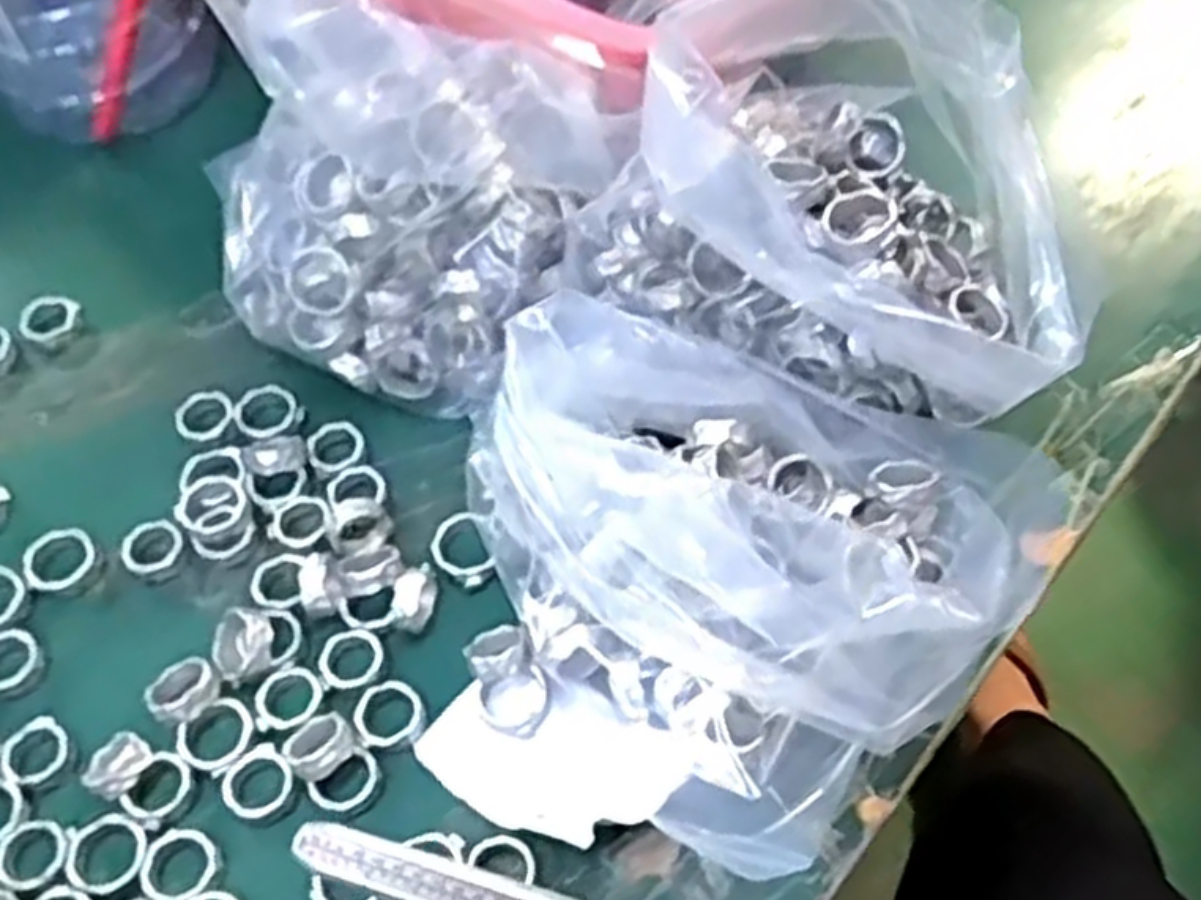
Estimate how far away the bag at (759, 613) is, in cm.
34.8
